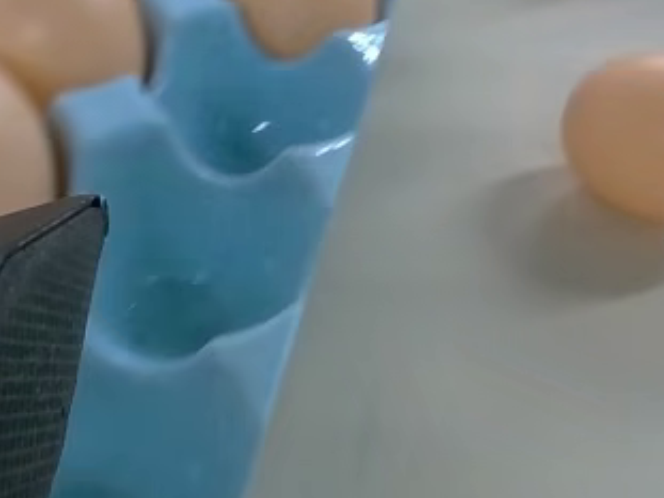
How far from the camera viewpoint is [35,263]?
79 millimetres

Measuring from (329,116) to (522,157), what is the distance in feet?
0.198

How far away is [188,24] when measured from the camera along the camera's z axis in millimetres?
183

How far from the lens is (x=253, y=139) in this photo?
0.191 meters

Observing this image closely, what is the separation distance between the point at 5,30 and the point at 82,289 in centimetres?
9.0

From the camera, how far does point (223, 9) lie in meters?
0.187

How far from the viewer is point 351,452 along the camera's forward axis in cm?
15.2

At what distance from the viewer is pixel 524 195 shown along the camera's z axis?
0.205 metres

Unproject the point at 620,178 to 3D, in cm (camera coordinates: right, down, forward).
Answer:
(6.5, -1.6, 18.9)

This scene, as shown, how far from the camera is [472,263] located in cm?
18.7

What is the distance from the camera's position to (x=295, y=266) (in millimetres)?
149

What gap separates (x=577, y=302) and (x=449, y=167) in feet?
0.164

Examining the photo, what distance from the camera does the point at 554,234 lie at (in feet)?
0.641

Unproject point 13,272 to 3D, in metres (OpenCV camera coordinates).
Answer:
(-0.028, 0.002, 0.075)

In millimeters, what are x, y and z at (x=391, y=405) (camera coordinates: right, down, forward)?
(11, 29, 159)

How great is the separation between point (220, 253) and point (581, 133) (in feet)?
0.294

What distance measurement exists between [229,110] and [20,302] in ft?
0.391
